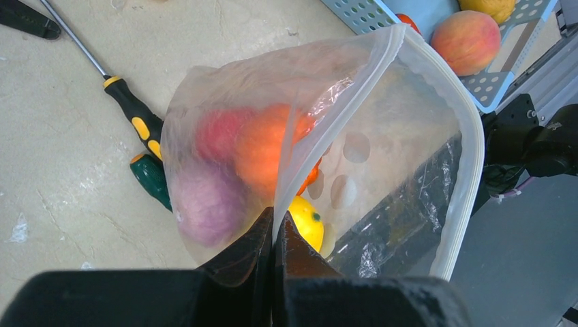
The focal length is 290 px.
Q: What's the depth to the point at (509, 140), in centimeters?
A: Around 42.5 cm.
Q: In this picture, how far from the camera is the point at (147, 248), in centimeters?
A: Around 32.4 cm.
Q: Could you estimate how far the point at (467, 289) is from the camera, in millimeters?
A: Around 511 mm.
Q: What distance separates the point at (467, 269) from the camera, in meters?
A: Around 0.503 m.
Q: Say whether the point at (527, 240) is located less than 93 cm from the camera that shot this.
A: Yes.
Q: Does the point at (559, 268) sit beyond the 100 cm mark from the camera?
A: No.
